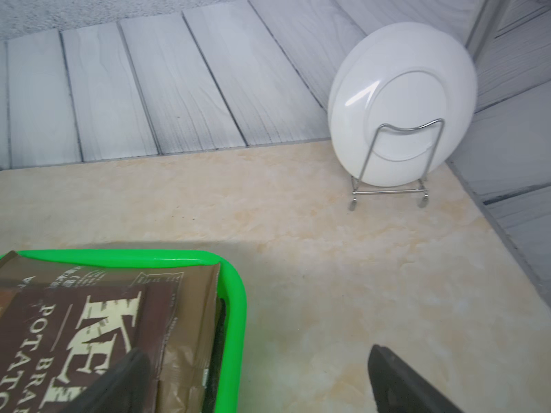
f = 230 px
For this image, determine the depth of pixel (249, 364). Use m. Maybe 0.266 m.
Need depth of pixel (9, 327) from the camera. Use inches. 7.8 in, roughly.
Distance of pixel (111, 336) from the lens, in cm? Roughly 19.5 cm.
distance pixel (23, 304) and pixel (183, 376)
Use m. Straight line: 0.182 m.
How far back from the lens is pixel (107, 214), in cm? Roughly 44.0 cm from the viewpoint.
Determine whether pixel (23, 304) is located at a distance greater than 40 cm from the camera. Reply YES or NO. NO.
